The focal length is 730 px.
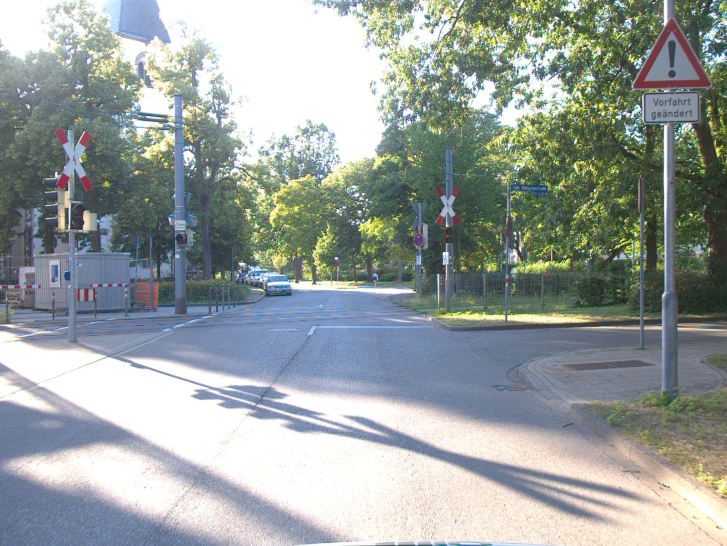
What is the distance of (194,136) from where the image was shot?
46.2m

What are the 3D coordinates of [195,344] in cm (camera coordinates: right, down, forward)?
(-365, 148, 1616)

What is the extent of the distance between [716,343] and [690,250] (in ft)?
36.7

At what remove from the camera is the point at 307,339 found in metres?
17.0

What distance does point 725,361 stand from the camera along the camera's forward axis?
1090 cm

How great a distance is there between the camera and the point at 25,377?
1171 cm

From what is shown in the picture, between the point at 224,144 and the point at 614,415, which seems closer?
the point at 614,415

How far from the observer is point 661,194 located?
1896cm

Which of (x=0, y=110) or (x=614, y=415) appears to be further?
(x=0, y=110)

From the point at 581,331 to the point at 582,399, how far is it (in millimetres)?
9242

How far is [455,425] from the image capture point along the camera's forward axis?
24.5 feet

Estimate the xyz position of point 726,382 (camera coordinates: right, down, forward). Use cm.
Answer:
(468, 135, 927)

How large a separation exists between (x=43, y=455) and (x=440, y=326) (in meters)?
14.8

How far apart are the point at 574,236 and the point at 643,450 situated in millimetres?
17592

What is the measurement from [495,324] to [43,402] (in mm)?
12139

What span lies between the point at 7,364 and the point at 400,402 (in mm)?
8079

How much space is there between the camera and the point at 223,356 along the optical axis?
14.1 metres

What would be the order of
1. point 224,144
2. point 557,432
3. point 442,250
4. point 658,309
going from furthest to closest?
point 224,144
point 442,250
point 658,309
point 557,432

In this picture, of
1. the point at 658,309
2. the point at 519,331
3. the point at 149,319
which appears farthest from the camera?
the point at 149,319

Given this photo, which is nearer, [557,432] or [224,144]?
[557,432]

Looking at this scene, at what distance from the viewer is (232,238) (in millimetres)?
56090

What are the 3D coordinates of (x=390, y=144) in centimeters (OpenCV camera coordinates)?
(163, -750, 4487)

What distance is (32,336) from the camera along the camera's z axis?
17.9 meters
